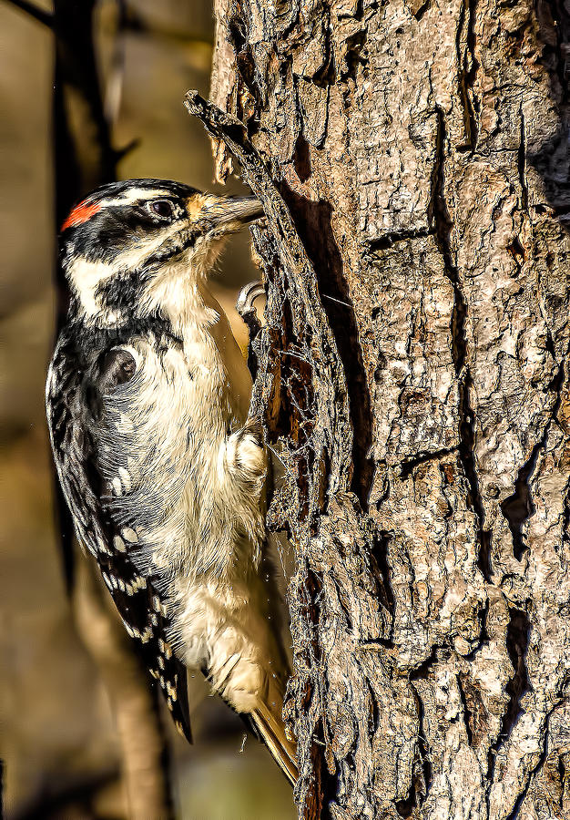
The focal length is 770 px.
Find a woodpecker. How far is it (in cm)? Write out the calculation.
Pixel: (169, 444)
Opposite edges: (119, 184), (292, 781)
Apparent size = √((292 - 119)² + (781 - 184)²) = 622 px
Physical size ≈ 19.0 cm
Depth = focal length × physical size / apparent size = 770 × 19.0 / 622 = 23.5 cm
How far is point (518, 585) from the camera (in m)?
0.153
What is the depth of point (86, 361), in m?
0.237
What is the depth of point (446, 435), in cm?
15.6
